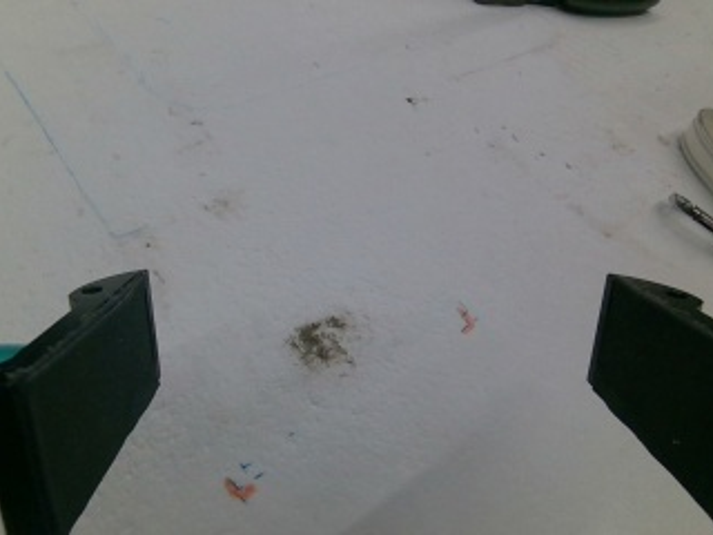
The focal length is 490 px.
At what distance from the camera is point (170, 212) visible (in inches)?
7.55

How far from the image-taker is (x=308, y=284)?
0.183 metres

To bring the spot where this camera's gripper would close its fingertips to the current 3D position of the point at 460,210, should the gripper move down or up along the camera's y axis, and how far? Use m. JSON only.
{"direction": "up", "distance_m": 0.033}

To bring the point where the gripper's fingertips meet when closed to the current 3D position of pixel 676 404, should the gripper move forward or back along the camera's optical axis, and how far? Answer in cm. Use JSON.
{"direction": "back", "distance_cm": 3.3}

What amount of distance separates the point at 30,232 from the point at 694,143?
1.078 feet

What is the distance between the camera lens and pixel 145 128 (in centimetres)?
21.9

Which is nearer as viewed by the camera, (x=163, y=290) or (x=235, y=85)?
(x=163, y=290)

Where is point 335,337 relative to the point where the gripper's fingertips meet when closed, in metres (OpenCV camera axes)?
(-0.010, 0.017, 0.057)

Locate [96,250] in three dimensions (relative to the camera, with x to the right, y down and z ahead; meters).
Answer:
(-0.097, -0.006, 0.175)

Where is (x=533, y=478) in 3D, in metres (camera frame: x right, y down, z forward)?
(0.055, 0.066, 0.155)

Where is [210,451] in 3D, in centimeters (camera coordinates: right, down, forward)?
(-4.4, 5.5, 14.2)

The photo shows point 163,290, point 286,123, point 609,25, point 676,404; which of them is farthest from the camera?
point 609,25

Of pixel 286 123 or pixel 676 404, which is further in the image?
pixel 286 123

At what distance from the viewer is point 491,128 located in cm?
26.5

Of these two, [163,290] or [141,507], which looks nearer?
[141,507]

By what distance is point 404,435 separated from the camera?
155 mm

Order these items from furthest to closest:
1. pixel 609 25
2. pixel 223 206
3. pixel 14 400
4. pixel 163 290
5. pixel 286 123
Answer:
1. pixel 609 25
2. pixel 286 123
3. pixel 223 206
4. pixel 163 290
5. pixel 14 400

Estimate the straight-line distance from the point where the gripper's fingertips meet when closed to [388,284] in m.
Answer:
0.076

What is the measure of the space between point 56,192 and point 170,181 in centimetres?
4.5

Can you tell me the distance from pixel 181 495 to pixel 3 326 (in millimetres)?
83

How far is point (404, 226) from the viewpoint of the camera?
0.209m

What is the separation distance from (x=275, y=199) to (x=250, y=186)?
0.013 meters

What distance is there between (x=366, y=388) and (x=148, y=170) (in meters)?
0.131

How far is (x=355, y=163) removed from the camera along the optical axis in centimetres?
22.9

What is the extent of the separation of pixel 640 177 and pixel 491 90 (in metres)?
0.094

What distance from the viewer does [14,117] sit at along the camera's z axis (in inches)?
8.24

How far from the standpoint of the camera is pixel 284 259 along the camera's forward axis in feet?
0.615
